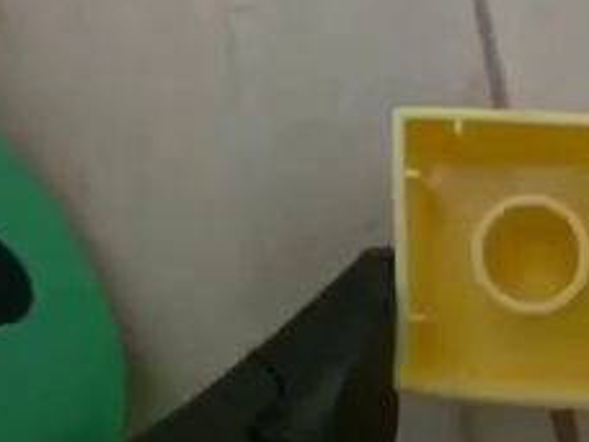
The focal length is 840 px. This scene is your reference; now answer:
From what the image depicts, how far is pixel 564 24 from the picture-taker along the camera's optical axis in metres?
0.100

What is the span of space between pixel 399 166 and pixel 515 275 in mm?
18

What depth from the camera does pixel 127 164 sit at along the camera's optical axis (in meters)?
0.119

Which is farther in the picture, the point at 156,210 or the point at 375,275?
the point at 156,210

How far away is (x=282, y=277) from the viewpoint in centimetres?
11.1

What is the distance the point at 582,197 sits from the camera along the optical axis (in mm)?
91

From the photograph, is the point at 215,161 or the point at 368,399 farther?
the point at 215,161

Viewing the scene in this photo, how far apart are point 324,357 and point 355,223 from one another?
34mm

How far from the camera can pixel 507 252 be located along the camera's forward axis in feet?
0.305

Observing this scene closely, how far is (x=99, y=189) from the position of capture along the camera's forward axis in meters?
0.120

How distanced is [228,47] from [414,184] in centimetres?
3.6

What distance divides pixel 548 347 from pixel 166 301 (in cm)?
5.1

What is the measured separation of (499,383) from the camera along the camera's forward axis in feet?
0.297

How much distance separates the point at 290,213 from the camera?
11.1cm

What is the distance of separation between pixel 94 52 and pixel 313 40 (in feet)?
0.104

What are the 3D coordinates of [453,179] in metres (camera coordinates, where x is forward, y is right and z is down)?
(0.096, 0.019, -0.005)

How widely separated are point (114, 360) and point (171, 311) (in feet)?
0.046

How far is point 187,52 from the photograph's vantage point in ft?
0.384

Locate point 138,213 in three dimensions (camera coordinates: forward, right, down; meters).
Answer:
(0.118, -0.020, -0.001)

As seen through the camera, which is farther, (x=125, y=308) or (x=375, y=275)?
(x=125, y=308)

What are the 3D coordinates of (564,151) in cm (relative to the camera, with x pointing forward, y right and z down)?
(9.0, 3.0, -0.8)
